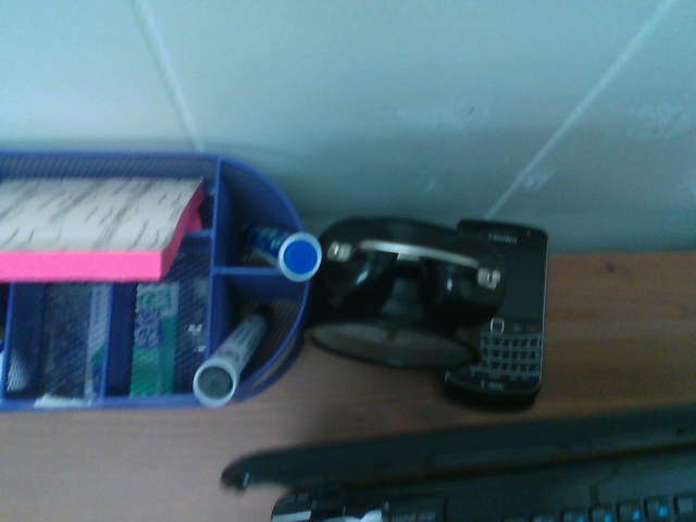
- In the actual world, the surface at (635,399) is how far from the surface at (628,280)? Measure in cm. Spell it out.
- eight centimetres
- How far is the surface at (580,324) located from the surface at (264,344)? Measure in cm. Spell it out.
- twenty-one centimetres
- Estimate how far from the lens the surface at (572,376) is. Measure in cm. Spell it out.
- forty-four centimetres
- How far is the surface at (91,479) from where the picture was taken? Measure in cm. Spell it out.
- thirty-nine centimetres
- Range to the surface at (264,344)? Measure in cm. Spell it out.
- forty-two centimetres
